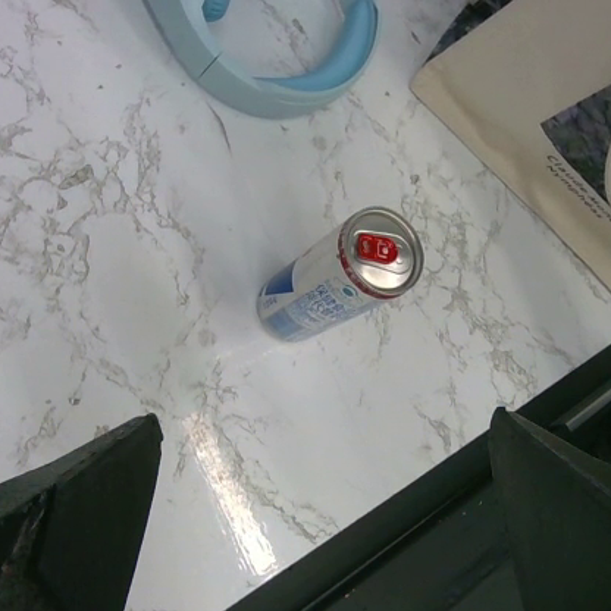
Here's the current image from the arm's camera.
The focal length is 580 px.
**More than 2.4 centimetres wide: is that true of the slim shiny can located at (367, 263)? (Y/N)**
Y

